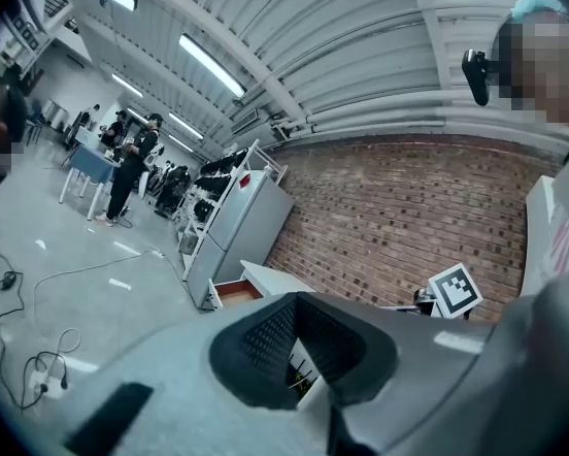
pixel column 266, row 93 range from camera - 6 feet
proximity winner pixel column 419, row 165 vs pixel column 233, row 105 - pixel column 419, row 165
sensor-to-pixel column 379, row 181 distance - 4 feet
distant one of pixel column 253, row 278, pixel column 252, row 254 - pixel column 252, row 254
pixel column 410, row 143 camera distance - 4 feet
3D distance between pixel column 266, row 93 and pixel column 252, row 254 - 8 feet
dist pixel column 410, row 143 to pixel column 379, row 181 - 2 feet
